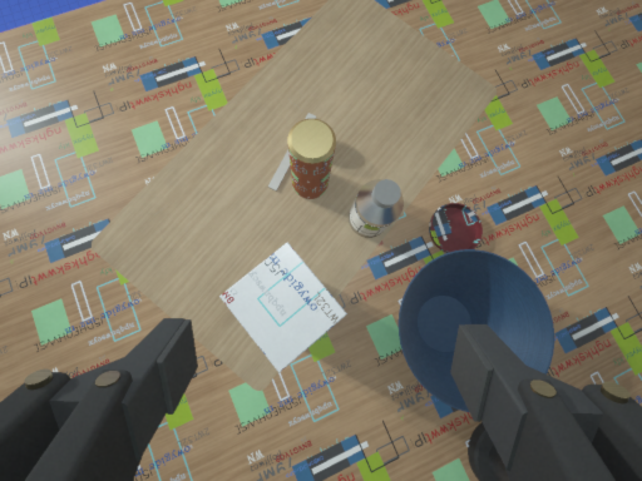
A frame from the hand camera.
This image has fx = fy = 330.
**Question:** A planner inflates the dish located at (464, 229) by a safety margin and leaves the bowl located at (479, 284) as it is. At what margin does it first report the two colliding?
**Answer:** Approx. 4.1 centimeters

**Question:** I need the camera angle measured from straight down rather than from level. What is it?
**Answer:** Approx. 11°

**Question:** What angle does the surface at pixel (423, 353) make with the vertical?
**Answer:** Approx. 31°

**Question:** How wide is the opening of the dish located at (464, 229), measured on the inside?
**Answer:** Approx. 7.2 centimeters

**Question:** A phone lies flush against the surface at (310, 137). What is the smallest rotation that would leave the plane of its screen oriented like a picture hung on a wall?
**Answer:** Approx. 90°

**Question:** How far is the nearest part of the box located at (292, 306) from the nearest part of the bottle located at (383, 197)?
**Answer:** Approx. 9.8 centimeters

